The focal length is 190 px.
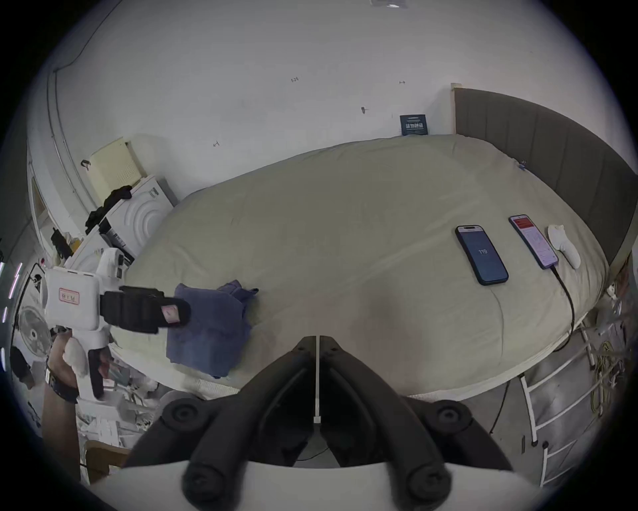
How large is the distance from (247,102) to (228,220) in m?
0.836

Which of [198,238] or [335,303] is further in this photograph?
[198,238]

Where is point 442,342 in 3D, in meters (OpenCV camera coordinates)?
(0.182, 0.127, 0.221)

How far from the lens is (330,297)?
323mm

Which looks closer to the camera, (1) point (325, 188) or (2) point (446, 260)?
(2) point (446, 260)

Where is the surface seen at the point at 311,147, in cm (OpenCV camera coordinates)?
(-4.6, -68.2, 106.6)

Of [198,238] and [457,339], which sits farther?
[198,238]

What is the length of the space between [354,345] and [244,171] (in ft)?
4.299

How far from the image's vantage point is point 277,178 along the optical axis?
80.9 centimetres

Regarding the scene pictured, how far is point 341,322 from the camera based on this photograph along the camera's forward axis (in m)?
0.288

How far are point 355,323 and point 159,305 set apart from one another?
27.7 cm

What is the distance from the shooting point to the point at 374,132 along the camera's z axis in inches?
38.30

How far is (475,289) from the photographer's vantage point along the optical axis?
0.250 metres

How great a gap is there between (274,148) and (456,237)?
1142 mm

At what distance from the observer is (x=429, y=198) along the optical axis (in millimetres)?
429

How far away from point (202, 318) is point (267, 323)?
0.113 meters

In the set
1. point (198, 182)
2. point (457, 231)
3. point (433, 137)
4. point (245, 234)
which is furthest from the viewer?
point (198, 182)

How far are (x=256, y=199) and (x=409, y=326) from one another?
66.4 centimetres

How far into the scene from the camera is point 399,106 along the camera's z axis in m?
0.836

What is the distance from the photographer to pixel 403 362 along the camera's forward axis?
0.222m

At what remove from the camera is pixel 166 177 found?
1.169 metres

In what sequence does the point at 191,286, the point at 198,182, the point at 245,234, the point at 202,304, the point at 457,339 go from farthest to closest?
1. the point at 198,182
2. the point at 245,234
3. the point at 191,286
4. the point at 202,304
5. the point at 457,339

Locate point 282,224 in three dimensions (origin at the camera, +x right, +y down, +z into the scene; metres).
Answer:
(-0.101, -0.087, 0.511)
